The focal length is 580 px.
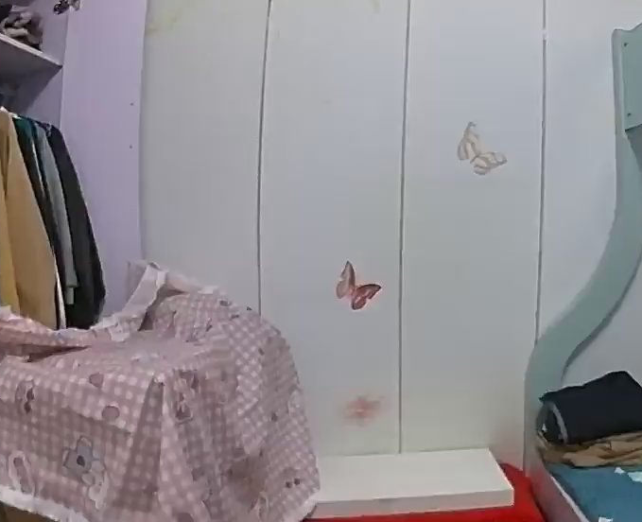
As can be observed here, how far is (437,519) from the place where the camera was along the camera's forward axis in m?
1.30

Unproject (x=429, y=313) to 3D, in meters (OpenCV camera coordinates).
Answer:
(0.305, 0.146, 1.623)

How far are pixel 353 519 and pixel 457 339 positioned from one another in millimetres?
592

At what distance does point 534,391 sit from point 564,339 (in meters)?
0.18

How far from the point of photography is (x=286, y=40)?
161.6 cm

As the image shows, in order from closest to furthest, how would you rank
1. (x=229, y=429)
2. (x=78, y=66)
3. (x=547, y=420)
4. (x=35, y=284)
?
(x=229, y=429), (x=35, y=284), (x=547, y=420), (x=78, y=66)

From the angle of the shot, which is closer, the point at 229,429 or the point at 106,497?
the point at 106,497

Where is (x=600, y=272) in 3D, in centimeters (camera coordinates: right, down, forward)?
(79.7, 1.4, 155.1)

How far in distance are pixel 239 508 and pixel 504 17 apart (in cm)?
147.5

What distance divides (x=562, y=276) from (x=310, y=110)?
33.83 inches

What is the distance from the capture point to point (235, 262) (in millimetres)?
1649

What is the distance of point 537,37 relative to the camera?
156.1cm

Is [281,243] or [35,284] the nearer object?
[35,284]

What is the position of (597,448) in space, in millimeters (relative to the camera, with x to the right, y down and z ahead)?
(693, 463, 1303)

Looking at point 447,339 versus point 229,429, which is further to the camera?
point 447,339

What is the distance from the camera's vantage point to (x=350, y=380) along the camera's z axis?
164.7 centimetres

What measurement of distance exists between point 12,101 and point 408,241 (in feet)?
4.17

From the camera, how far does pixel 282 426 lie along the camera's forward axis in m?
1.41

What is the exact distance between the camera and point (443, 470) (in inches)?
58.35

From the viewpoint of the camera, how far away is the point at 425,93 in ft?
5.23

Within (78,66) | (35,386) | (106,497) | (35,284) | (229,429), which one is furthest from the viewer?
(78,66)

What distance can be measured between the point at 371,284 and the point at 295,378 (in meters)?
0.34

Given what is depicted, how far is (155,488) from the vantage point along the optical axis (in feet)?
2.96
